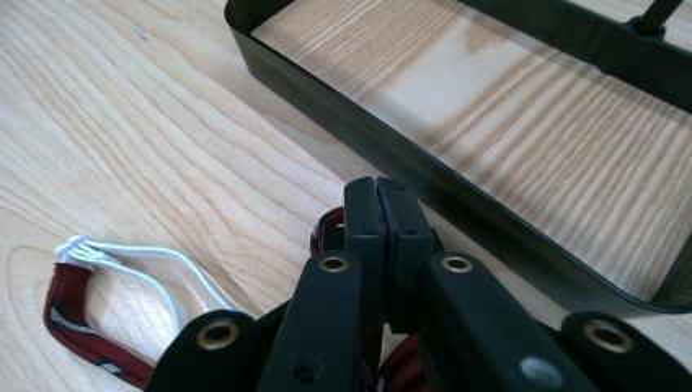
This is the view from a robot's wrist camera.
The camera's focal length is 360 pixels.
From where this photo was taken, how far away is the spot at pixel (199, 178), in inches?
Maybe 6.0 inches.
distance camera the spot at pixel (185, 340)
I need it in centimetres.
Looks like 5.7 centimetres.
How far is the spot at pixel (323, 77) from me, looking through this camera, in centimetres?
Roughly 16.1 centimetres from the viewpoint.
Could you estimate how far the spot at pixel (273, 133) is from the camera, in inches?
6.3 inches.
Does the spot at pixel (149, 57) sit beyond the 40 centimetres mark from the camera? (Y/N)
N
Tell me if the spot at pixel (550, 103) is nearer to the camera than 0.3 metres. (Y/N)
Y
